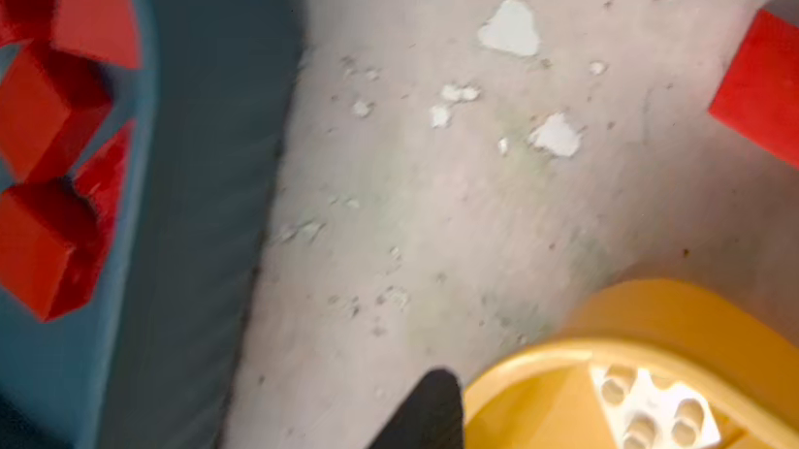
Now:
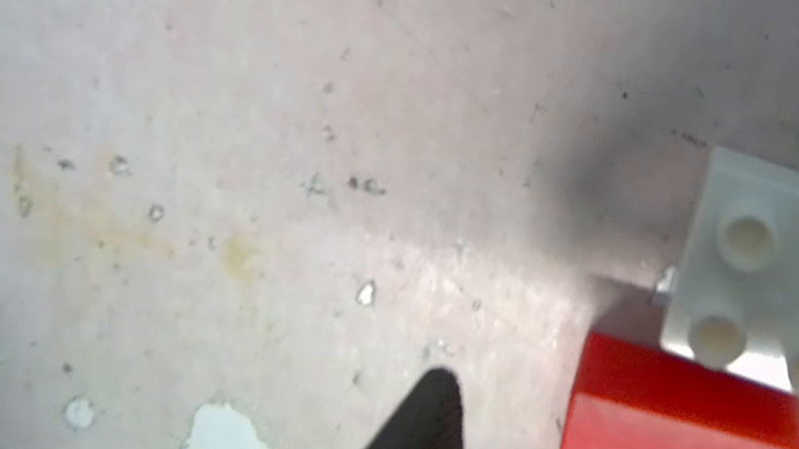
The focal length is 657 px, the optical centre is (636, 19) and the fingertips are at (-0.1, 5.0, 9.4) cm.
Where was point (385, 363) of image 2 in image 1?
out of view
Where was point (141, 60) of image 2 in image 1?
out of view
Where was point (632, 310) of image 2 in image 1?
[793, 0]
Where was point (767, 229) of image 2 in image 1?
out of view
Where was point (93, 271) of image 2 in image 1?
out of view
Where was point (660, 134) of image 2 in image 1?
out of view
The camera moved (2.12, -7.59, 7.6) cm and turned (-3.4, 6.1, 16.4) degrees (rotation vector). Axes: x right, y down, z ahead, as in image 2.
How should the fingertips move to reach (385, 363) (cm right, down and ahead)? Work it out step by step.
Same point in image 1: out of view, so can't triangulate
Depth: about 12.6 cm
Right of the camera: about -4.8 cm
Down from the camera: about 6.2 cm
From the fingertips = (right, down, depth) - fingertips = (-4.8, 6.2, 12.6) - (-0.1, 5.0, 9.4) = (-4.7, 1.2, 3.2) cm
Is that point where the fingertips would close? no
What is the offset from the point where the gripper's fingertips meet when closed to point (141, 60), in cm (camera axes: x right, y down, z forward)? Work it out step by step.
Same point in image 1: out of view, so can't triangulate
Depth: about 12.1 cm
Right of the camera = (x - centre x) * depth / focal length = (141 - 636) * 12.1 / 657 = -9.1 cm
Down from the camera = (y - centre y) * depth / focal length = (60 - 19) * 12.1 / 657 = 0.8 cm
From the fingertips = (right, down, depth) - fingertips = (-9.1, 0.8, 12.1) - (-0.1, 5.0, 9.4) = (-9.0, -4.2, 2.7) cm
Is that point where the fingertips would close? no
